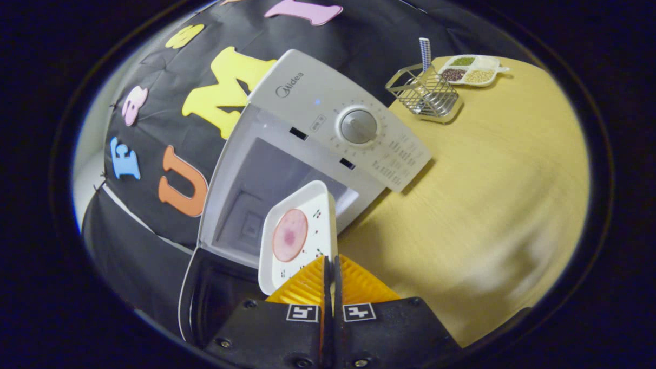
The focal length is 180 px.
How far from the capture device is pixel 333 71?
13.8 centimetres

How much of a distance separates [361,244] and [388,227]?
0.194ft

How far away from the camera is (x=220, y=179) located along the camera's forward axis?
0.21 m

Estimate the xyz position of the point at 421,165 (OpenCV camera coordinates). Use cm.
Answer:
(13.4, -3.2, 22.2)

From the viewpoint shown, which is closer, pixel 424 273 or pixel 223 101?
pixel 424 273

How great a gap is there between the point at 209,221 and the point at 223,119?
1.419ft

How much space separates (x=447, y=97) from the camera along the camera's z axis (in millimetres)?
217

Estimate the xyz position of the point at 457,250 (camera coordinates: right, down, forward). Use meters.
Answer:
(0.142, 0.081, 0.137)

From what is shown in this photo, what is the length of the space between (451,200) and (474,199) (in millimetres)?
33

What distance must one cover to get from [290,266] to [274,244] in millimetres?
58

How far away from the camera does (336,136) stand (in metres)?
0.18

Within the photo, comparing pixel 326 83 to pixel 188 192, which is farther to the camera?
pixel 188 192

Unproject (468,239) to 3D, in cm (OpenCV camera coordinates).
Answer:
(15.4, 6.6, 13.1)

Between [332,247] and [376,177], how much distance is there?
128 mm

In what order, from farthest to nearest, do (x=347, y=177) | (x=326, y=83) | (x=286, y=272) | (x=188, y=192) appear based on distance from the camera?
1. (x=188, y=192)
2. (x=347, y=177)
3. (x=286, y=272)
4. (x=326, y=83)

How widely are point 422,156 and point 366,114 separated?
0.360ft

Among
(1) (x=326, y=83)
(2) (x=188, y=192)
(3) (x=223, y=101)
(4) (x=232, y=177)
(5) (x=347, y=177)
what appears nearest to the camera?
(1) (x=326, y=83)

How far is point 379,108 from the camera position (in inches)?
6.71

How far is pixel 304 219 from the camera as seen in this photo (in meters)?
0.21

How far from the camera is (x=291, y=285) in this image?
90mm

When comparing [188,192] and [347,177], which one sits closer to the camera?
[347,177]

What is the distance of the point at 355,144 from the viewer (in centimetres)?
19.1

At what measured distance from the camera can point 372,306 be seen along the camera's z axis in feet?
0.20
